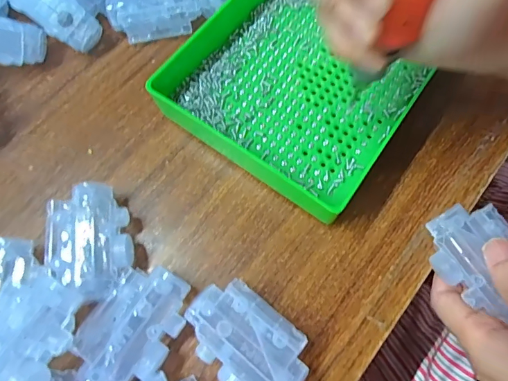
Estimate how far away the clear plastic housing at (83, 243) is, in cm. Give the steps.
Opposite edges: (87, 181), (88, 303)
True size ~ 7.3 cm
Size in the image = sqrt((88 - 87)**2 + (303 - 181)**2) = 122 px
Focal length ~ 390 px
Depth = focal length * true size / size in the image = 390 * 7.3 / 122 = 23.3 cm
